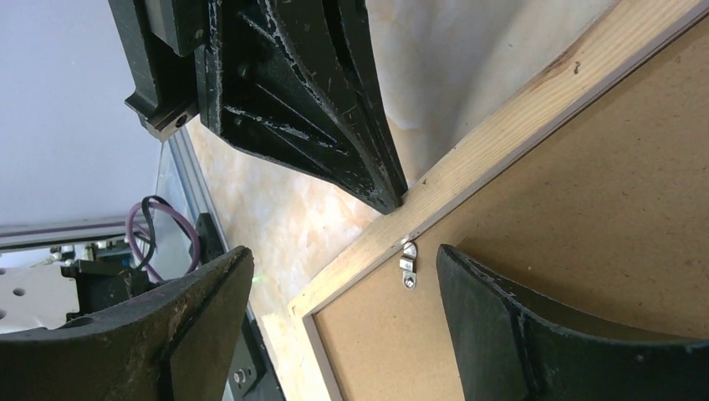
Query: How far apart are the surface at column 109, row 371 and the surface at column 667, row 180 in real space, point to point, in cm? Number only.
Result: 13.4
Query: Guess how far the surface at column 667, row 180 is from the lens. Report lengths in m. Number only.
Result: 0.095
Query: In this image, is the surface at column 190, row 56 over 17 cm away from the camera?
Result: Nope.
